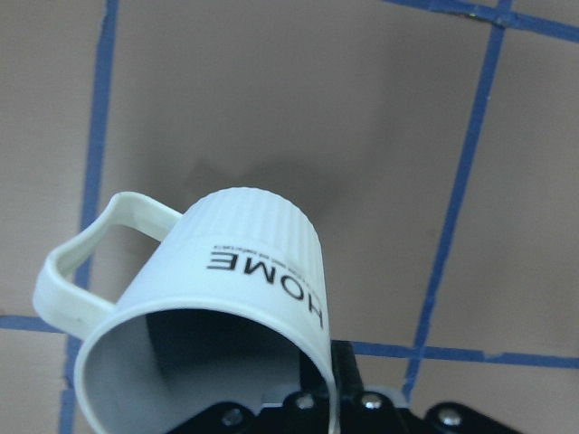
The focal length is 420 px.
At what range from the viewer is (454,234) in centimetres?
30.2

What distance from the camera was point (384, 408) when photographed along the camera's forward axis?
111 millimetres

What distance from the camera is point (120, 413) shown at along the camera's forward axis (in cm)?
14.0

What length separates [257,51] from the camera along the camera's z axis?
0.261 metres

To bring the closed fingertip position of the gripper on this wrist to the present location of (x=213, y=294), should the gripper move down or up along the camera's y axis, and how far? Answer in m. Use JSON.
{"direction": "up", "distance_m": 0.036}

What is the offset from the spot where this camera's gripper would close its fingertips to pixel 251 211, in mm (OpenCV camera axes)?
(-29, -61, 11)

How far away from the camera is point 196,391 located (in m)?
0.170

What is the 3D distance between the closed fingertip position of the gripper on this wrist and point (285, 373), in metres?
0.023

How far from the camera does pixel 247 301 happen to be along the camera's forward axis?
0.398 ft

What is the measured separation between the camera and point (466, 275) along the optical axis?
310 millimetres

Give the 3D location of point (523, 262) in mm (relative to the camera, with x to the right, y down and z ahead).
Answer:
(173, 33, 314)

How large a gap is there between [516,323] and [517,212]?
87 millimetres

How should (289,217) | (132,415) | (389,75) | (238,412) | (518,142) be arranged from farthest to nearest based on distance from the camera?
(518,142), (389,75), (289,217), (132,415), (238,412)

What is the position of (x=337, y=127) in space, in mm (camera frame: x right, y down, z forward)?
(30, -60, 277)

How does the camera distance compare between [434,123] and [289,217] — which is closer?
[289,217]

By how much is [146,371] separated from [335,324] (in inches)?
6.59

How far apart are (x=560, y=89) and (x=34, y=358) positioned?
40.4 centimetres

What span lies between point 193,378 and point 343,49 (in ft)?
0.693

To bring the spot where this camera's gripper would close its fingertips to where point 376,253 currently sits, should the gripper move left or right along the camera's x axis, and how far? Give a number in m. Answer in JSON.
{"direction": "right", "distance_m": 0.048}

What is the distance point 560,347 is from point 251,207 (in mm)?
301

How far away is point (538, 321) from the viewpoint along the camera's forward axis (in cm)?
32.6

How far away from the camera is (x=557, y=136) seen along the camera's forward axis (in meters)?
0.299

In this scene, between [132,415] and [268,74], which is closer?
[132,415]

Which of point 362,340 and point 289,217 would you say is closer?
point 289,217

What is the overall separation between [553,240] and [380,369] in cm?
16.2

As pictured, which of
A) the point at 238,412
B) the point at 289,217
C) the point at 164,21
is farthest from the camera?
the point at 164,21

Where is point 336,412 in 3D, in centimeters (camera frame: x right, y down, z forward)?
(1.3, 5.7, 12.4)
